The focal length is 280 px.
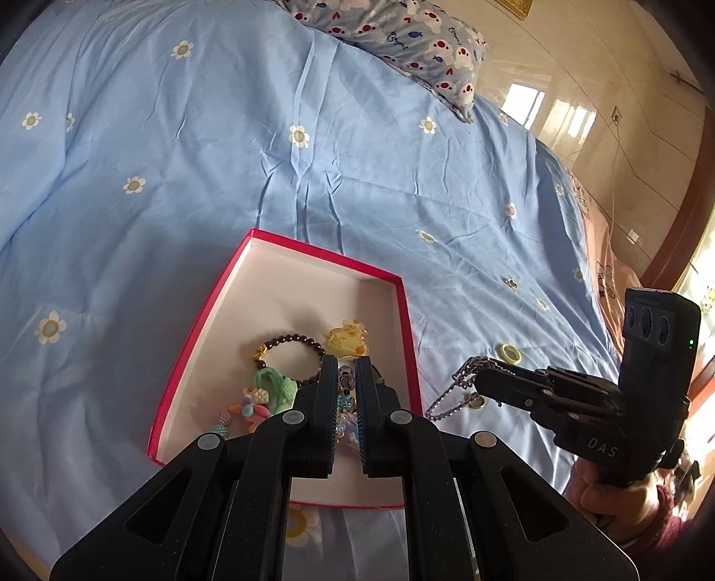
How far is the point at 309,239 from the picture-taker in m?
0.441

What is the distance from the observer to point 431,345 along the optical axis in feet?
1.092

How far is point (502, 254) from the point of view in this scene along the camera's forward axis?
61.7 cm

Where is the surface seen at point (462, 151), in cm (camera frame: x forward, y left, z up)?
(59.2, -30.2, 36.5)

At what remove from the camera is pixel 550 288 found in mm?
640

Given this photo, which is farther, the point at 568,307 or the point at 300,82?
the point at 568,307

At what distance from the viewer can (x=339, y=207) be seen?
1.670 feet

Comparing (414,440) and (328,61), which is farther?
(328,61)

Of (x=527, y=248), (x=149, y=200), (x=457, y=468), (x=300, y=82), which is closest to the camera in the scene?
(x=457, y=468)

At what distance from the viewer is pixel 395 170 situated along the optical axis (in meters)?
0.562

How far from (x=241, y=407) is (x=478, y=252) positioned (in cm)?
58.0

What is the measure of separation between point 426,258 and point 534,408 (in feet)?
1.190

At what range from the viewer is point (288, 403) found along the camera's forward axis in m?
0.206

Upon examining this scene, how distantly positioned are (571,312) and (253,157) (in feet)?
2.926

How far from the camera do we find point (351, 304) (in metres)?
0.339

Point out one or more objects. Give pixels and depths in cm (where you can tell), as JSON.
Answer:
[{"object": "yellow clip", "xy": [346, 339], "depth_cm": 27.1}, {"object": "patterned pillow", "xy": [402, 40]}, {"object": "blue flowered sheet", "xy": [178, 156], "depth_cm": 40.0}, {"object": "red box", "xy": [404, 313], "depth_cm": 32.7}, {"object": "silver chain", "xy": [452, 393]}, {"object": "dark bead bracelet", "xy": [293, 342]}]

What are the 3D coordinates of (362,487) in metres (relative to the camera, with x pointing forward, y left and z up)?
(0.184, -0.015, -0.158)
